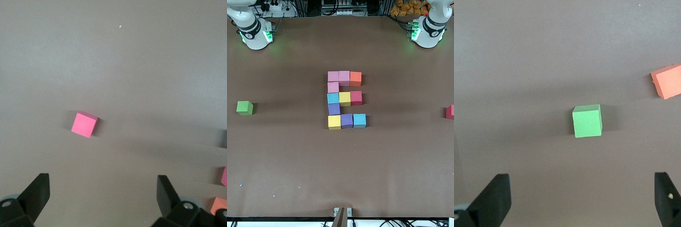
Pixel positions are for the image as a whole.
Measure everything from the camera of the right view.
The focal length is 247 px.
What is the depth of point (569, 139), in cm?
61.7
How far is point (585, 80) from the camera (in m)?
0.595
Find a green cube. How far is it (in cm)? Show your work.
Pixel: (587, 121)
Edge pixels: (585, 105), (588, 136)
Apparent span = sqrt((588 - 585)**2 + (136 - 105)**2) = 31 px
Actual span ~ 7.4 cm
Depth = focal length * actual span / apparent span = 247 * 7.4 / 31 = 59.0 cm
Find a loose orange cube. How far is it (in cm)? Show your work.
Pixel: (671, 80)
Edge pixels: (665, 67), (676, 95)
Apparent span = sqrt((676 - 665)**2 + (95 - 67)**2) = 30 px
Actual span ~ 6.5 cm
Depth = focal length * actual span / apparent span = 247 * 6.5 / 30 = 53.5 cm
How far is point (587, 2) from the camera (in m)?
0.567
